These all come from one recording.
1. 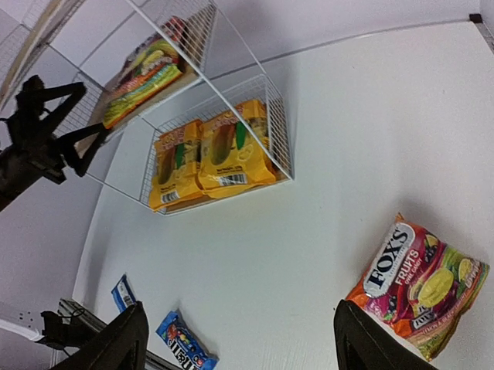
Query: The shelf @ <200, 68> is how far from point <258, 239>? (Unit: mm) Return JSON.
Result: {"value_mm": 280}
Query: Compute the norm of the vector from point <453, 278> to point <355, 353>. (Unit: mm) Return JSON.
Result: {"value_mm": 254}
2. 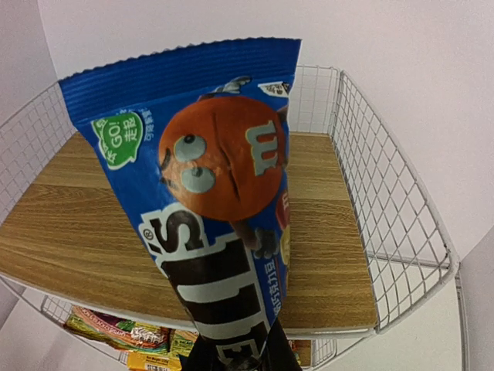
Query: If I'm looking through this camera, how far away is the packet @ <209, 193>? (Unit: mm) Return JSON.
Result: {"value_mm": 56}
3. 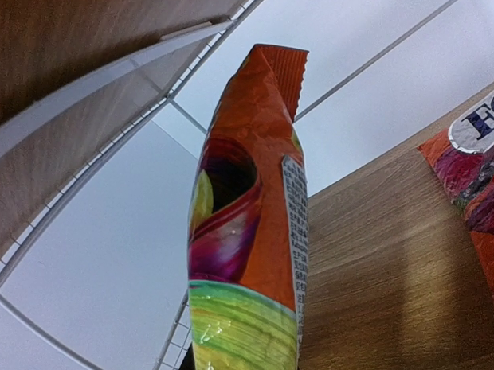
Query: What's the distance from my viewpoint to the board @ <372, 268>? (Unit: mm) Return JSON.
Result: {"value_mm": 144}
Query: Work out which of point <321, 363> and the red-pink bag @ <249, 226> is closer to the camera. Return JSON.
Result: {"value": "red-pink bag @ <249, 226>"}
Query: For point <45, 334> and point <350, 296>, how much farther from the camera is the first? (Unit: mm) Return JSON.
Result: {"value_mm": 205}
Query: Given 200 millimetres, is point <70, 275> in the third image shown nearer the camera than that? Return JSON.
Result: {"value": false}
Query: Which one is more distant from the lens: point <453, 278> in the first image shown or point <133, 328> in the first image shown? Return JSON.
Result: {"value": "point <453, 278> in the first image shown"}
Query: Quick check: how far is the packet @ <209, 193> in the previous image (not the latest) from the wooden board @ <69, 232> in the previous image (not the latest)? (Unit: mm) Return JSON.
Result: {"value_mm": 169}
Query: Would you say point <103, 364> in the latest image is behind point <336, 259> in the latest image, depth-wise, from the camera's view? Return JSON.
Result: {"value": true}
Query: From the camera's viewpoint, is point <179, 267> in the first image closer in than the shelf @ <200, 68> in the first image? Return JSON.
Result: {"value": false}
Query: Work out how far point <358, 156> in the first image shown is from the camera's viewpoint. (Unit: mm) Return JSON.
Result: {"value_mm": 396}
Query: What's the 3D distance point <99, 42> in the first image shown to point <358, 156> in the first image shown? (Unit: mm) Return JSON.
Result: {"value_mm": 778}
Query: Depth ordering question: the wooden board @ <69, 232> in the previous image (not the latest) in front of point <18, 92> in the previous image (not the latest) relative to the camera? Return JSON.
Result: {"value": true}
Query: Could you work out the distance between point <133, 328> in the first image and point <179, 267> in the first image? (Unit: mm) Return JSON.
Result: {"value_mm": 438}
